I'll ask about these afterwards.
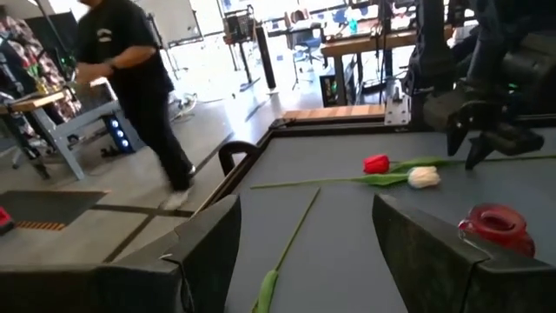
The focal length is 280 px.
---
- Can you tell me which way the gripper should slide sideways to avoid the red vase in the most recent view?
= left
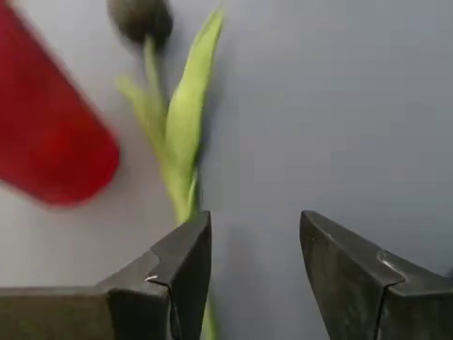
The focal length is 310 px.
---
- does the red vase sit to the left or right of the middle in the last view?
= left
